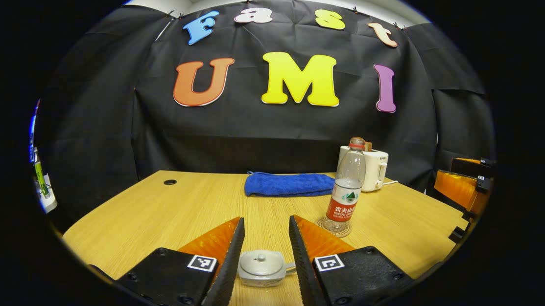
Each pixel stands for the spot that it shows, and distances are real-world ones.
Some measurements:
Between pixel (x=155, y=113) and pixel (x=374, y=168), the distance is 97.0 cm.
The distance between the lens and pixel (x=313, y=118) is 63.8 cm.
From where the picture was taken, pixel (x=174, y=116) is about 60.4 cm away.
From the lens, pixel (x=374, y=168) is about 45.1 cm away.
